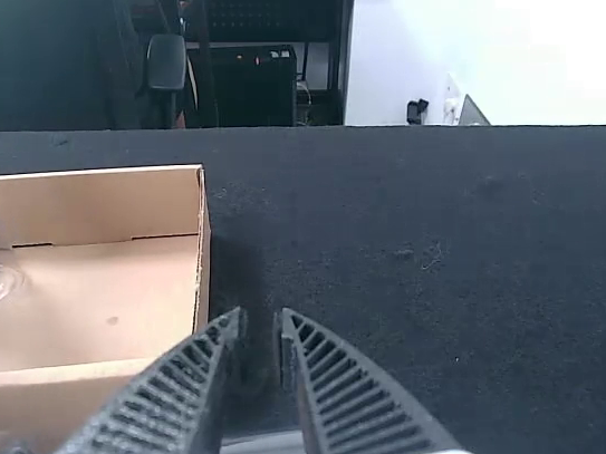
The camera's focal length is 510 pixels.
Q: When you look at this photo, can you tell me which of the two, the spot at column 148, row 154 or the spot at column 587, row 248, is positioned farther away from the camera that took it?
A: the spot at column 148, row 154
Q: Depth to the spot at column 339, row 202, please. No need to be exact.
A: 34cm
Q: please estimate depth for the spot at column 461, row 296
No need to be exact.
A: 28cm
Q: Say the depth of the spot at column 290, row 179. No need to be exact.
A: 37cm
